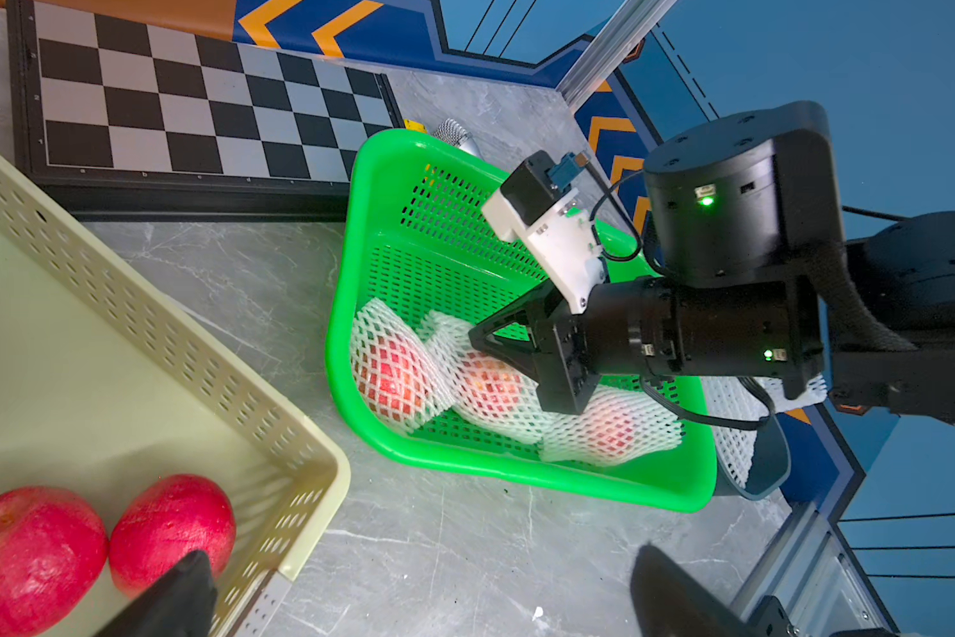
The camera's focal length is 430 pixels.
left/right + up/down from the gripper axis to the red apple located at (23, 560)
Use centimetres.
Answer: 17.9 cm left / 8.5 cm down.
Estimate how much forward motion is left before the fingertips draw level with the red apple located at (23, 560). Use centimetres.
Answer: 6.4 cm.
